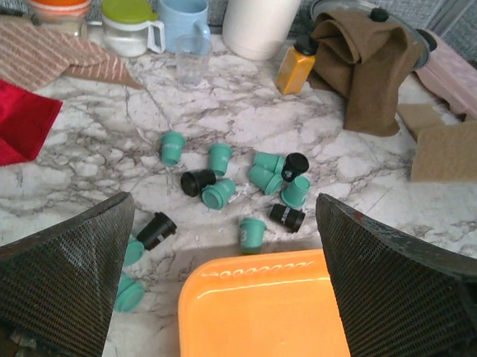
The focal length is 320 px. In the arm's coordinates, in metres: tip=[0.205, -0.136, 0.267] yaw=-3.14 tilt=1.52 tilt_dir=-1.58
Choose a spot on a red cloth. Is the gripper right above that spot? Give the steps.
Red cloth: at (8, 120)
Going straight down, the gripper lands at: (170, 316)
Error right in the image: about -0.256 m
Error up in the image: about 0.241 m
Image right, in the arm's axes = (cos(yaw), sin(yaw)) = (cos(-3.14), sin(-3.14)) = (-1.000, -0.002)
Image up, in the arm's axes = (-sin(yaw), cos(yaw)) = (0.002, -1.000)
Move = error right * image right + error up * image up = -0.256 * (-1.000, -0.002) + 0.241 * (0.002, -1.000) = (0.256, -0.240) m
Target = tip + move = (0.205, -0.136) + (0.256, -0.240) = (0.461, -0.376) m
Length of the move = sqrt(0.256^2 + (-0.240)^2) = 0.351 m
Lined up (within 0.02 m)? 0.351 >= 0.02, so no
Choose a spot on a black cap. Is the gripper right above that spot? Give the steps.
Black cap: at (296, 165)
Going straight down, the gripper lands at: (170, 316)
Error right in the image: about 0.157 m
Error up in the image: about 0.201 m
Image right, in the arm's axes = (cos(yaw), sin(yaw)) = (cos(-3.14), sin(-3.14)) = (-1.000, -0.002)
Image up, in the arm's axes = (-sin(yaw), cos(yaw)) = (0.002, -1.000)
Move = error right * image right + error up * image up = 0.157 * (-1.000, -0.002) + 0.201 * (0.002, -1.000) = (-0.157, -0.201) m
Target = tip + move = (0.205, -0.136) + (-0.157, -0.201) = (0.048, -0.337) m
Length of the move = sqrt((-0.157)^2 + (-0.201)^2) = 0.255 m
Lined up (within 0.02 m)? 0.255 >= 0.02, so no
